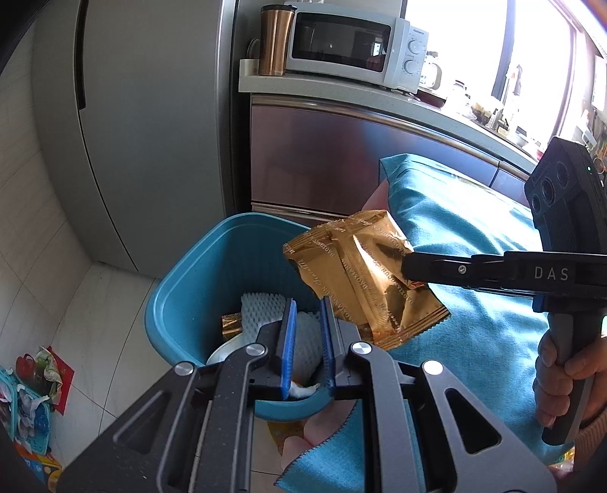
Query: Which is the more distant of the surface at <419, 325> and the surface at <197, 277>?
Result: surface at <197, 277>
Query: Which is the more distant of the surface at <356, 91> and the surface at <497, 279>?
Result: surface at <356, 91>
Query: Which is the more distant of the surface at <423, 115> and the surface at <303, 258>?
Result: surface at <423, 115>
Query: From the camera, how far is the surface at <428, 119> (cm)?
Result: 46.1
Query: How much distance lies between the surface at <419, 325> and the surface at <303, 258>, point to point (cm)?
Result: 9.2
